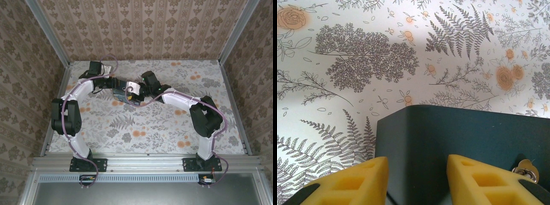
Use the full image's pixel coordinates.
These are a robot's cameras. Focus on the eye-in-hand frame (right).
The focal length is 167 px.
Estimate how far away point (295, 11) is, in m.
0.192
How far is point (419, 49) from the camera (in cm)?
24.7
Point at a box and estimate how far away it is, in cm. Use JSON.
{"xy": [468, 132], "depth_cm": 10.4}
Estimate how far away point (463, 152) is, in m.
0.099
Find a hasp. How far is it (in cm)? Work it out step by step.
Position in the image: (526, 168)
Opposite edges: (518, 164), (539, 174)
Size in pixels = sqrt((539 - 518)**2 + (174 - 164)**2) = 23 px
Physical size ~ 1.6 cm
Distance from the camera = focal length * physical size / size in pixels = 167 * 1.6 / 23 = 11.6 cm
